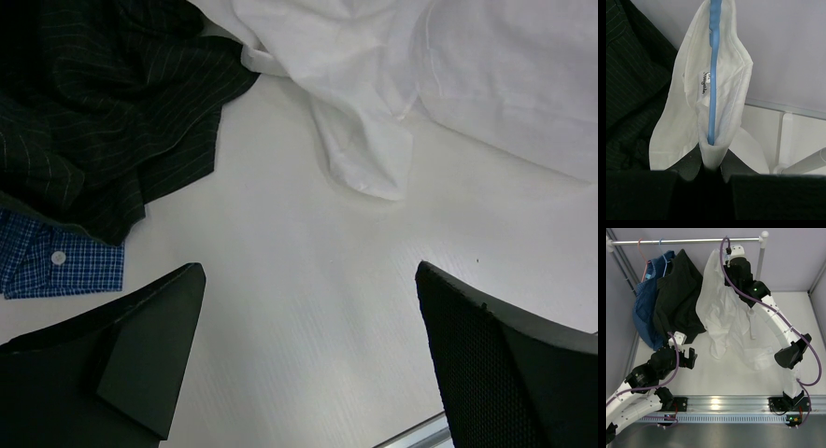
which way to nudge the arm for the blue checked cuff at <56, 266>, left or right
Left
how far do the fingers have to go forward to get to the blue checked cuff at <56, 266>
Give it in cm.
10.5 cm
